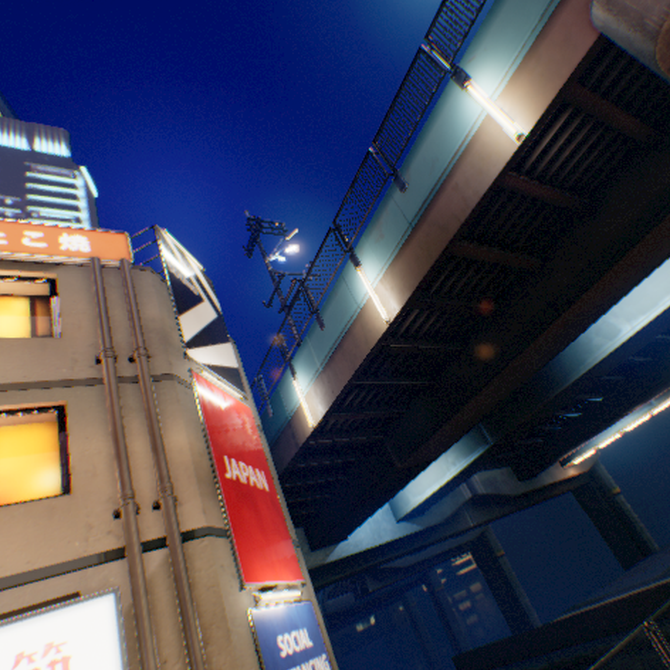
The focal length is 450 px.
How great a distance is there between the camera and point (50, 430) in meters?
7.96

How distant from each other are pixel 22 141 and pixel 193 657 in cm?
6464

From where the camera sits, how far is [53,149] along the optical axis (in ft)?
184

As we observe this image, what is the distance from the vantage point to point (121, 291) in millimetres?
9774

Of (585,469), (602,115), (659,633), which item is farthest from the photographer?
(585,469)

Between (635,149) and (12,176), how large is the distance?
5851 centimetres

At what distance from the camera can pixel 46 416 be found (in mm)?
7951

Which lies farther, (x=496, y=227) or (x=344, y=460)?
(x=344, y=460)

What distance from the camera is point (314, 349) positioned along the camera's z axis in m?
14.5

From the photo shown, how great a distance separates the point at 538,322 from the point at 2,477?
37.8 ft

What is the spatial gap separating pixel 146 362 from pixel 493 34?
8928 millimetres

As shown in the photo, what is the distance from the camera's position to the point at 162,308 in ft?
32.9

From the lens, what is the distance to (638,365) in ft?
79.4

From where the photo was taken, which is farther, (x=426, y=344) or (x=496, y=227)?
(x=426, y=344)

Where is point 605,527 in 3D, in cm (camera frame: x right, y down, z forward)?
(2204, 1564, 3501)

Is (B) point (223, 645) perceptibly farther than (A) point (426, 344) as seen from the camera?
No

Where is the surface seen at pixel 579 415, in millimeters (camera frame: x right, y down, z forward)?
(15300, 5009, 27081)

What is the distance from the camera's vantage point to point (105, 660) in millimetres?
5621

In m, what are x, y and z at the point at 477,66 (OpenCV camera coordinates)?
(2.85, -5.30, 8.91)

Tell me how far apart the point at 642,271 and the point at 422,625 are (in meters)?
83.1

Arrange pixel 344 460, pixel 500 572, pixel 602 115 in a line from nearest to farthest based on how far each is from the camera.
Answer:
1. pixel 602 115
2. pixel 344 460
3. pixel 500 572

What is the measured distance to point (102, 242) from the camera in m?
10.3

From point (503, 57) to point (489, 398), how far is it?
368 inches
